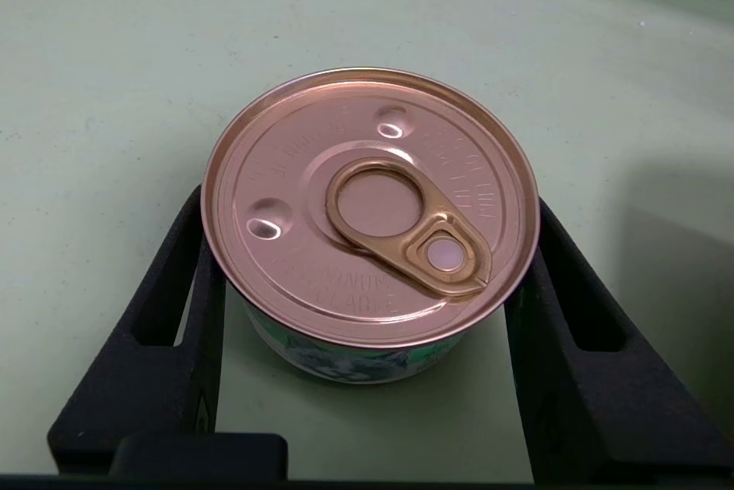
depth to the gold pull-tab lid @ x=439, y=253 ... 9.5 centimetres
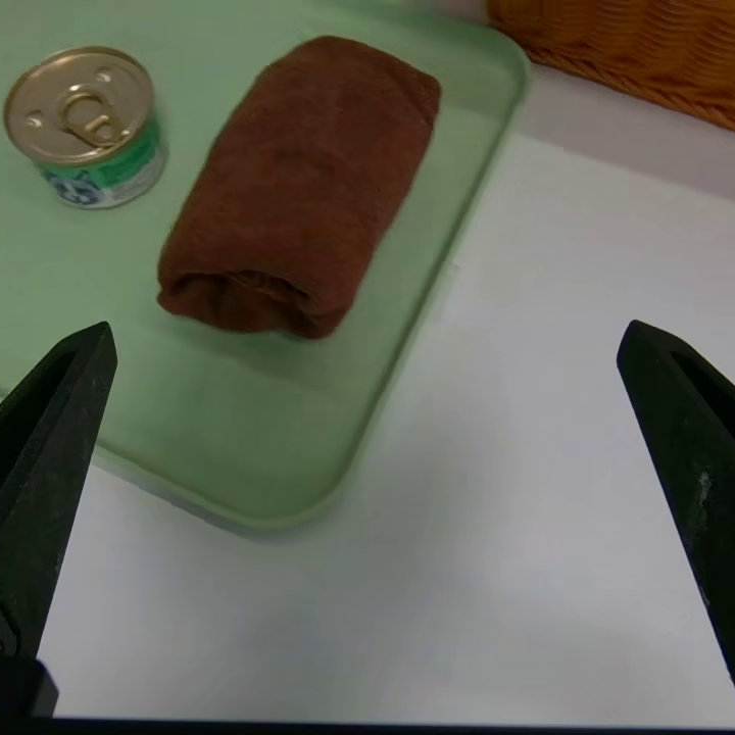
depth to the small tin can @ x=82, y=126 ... 28.4 centimetres
